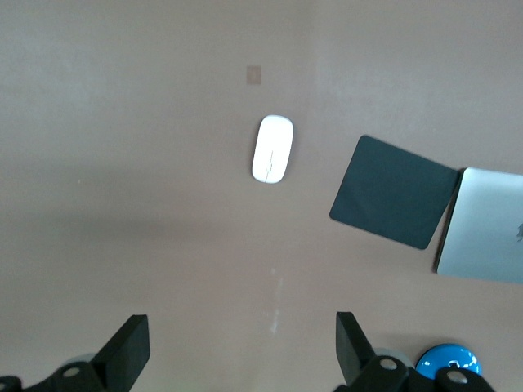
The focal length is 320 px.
As a shutter curtain closes across the frame starting from the right, which is hidden last, the laptop at (482, 248) or the mouse at (276, 130)?
Answer:
the mouse
To place a cup beside the laptop at (482, 248) on the side away from the mouse at (276, 130), should it go left or right of the laptop at (482, 248) in the image?
Answer:
right
